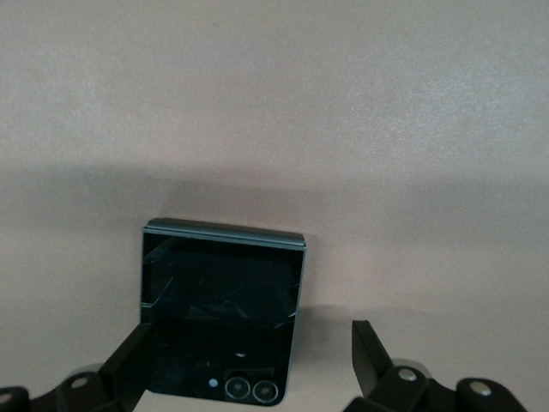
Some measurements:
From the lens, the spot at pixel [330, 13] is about 14.1cm away.
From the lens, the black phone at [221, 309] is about 15.1cm away.
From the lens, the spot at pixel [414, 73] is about 14.4cm away.
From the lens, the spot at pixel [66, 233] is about 16.0cm away.
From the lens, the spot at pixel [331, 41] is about 14.3cm away.
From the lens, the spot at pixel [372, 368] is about 11.6cm away.
